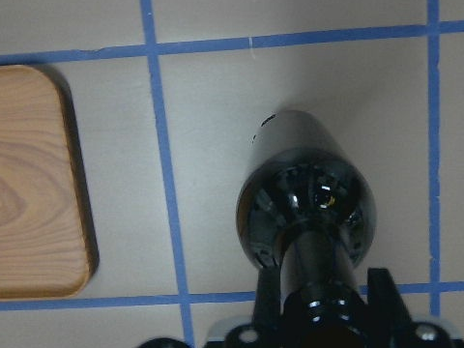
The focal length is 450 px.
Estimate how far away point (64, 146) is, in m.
0.408
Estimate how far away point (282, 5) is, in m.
0.378
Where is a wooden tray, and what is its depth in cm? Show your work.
Location: (36, 238)
Opposite edges: (36, 70), (36, 297)
Span in pixels = 297 − 70 = 227 px
Actual span ≈ 22.4 cm
Distance from the camera = focal length × actual span / span in pixels = 450 × 22.4 / 227 = 44.4 cm
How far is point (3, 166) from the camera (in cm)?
41.4
